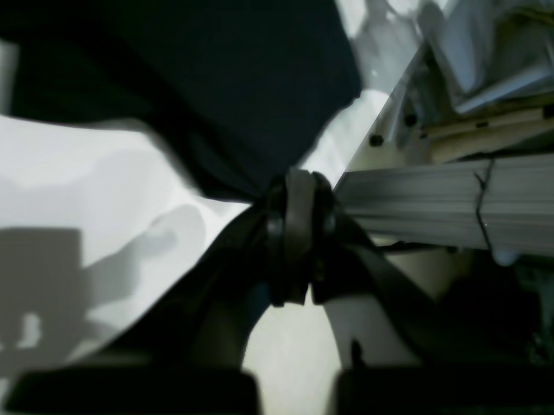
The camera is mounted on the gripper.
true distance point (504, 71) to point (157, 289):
1584 mm.
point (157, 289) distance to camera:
211 mm.
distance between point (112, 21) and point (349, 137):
227 mm.
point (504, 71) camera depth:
1247 mm.
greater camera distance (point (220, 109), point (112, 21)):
Point (220, 109).
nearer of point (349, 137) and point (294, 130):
Point (294, 130).
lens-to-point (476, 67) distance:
1301 mm.
